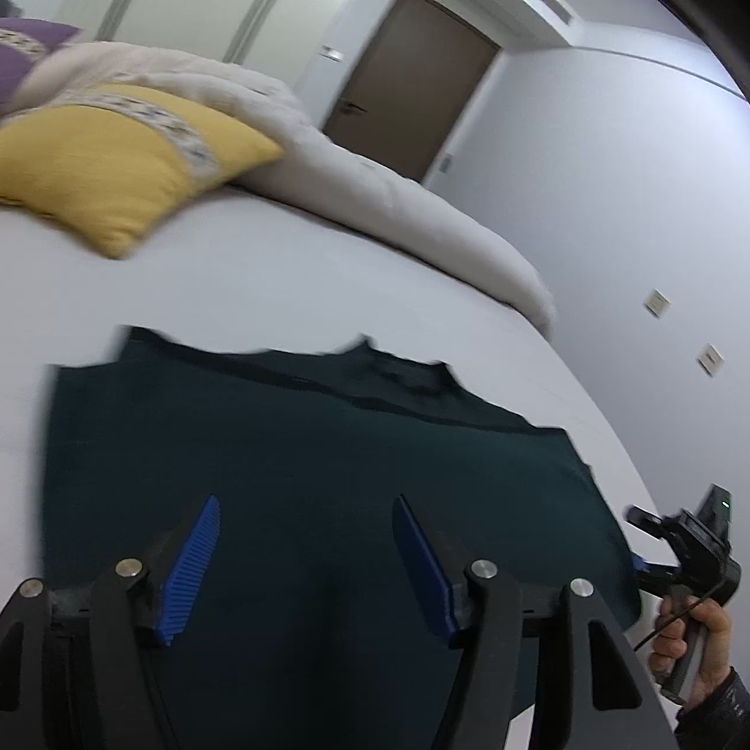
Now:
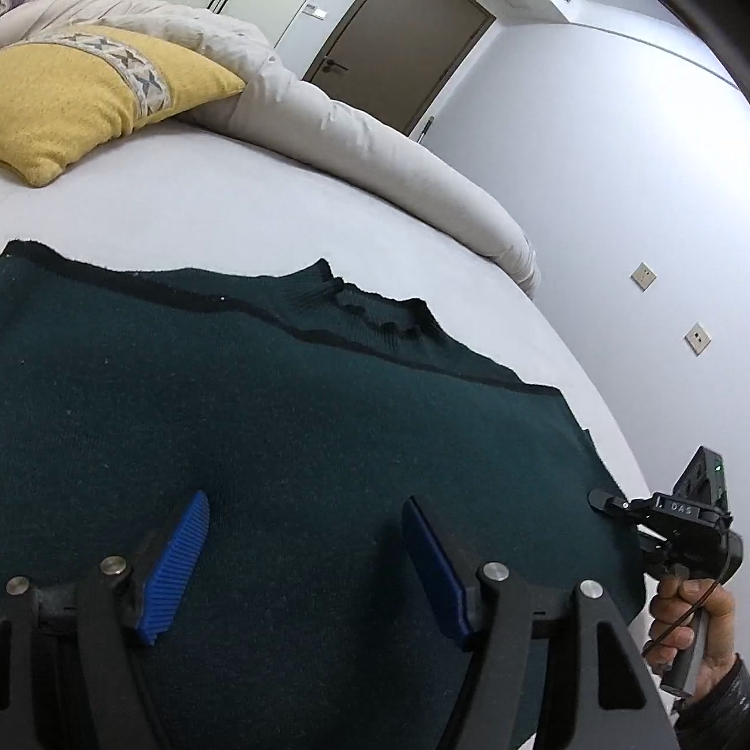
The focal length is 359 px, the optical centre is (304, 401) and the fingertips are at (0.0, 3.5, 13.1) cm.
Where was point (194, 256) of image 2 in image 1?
[267, 335]
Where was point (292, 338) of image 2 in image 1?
[348, 406]
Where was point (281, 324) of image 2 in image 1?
[339, 394]
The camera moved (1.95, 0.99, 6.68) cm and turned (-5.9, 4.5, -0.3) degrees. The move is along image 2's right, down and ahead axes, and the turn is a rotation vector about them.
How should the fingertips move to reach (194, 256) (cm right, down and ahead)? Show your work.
In image 1: (267, 335)
Lens distortion: too large to triangulate
Depth ~ 21.0 cm
Right of the camera ~ -7.1 cm
Down from the camera ~ -9.3 cm
From the fingertips = (right, down, depth) - fingertips = (-7.1, -9.3, 21.0) - (0.0, 3.5, 13.1) = (-7.1, -12.8, 7.9) cm
Between the fingers? no
